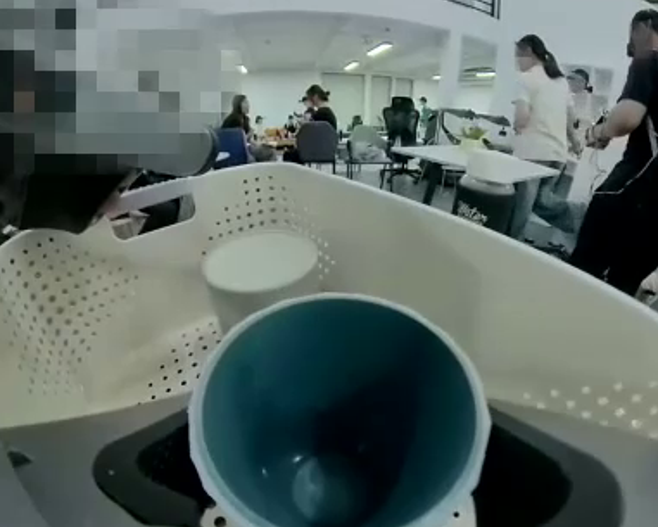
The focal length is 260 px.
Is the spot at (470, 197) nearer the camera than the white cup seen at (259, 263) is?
No.
